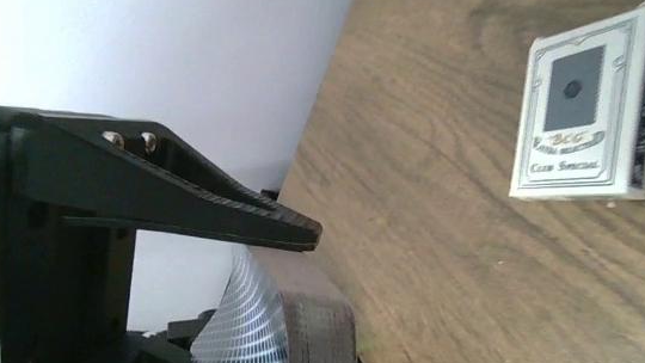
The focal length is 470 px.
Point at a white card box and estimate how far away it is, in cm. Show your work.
Location: (594, 84)
Edge pixels: (578, 197), (603, 20)
Apparent span = sqrt((603 - 578)^2 + (197 - 20)^2) = 179 px
True span ≈ 8.9 cm
Depth = focal length * true span / apparent span = 470 * 8.9 / 179 = 23.4 cm
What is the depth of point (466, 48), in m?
0.34
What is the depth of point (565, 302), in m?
0.25
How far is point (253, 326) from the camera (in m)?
0.12
